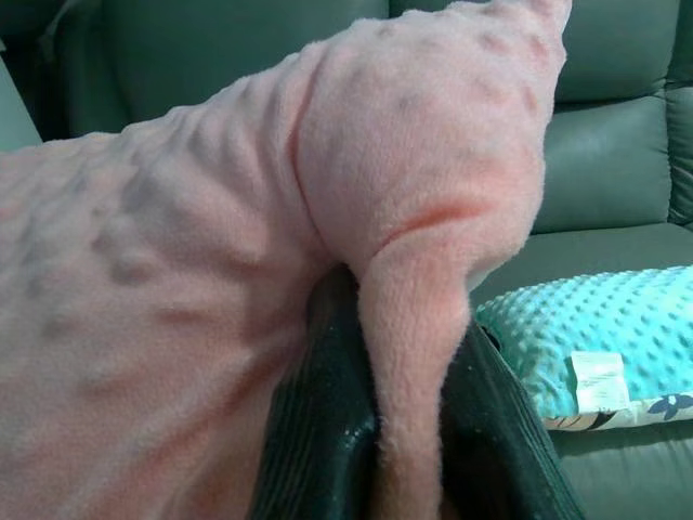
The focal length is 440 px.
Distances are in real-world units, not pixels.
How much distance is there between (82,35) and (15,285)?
39.37 inches

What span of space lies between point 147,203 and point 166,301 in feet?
0.108

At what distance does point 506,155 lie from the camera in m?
0.084

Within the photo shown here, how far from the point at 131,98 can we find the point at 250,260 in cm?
92.0

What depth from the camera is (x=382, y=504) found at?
2.21 inches

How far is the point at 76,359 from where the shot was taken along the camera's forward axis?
9.7 centimetres

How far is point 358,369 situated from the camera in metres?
0.060

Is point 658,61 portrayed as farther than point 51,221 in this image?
Yes

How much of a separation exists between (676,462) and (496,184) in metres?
0.558

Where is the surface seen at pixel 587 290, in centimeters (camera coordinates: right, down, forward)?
(30.9, 4.4, 56.0)

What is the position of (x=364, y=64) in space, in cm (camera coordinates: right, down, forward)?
(0.4, -4.6, 10.5)

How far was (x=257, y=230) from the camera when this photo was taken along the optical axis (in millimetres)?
101

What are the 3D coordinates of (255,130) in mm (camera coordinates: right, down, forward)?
(-23, -32, 111)

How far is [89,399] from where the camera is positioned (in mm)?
92

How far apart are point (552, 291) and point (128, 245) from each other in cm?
57.3

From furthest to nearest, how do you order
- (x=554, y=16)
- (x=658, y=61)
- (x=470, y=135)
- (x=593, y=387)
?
(x=658, y=61) → (x=593, y=387) → (x=554, y=16) → (x=470, y=135)

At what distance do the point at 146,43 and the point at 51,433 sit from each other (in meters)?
0.914

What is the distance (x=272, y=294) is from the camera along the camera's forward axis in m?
0.100

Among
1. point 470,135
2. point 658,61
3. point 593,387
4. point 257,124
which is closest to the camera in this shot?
point 470,135

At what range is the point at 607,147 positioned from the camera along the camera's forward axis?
890 mm

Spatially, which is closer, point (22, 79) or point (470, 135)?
point (470, 135)

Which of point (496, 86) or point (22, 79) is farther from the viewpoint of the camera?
point (22, 79)

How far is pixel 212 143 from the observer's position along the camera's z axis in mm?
117
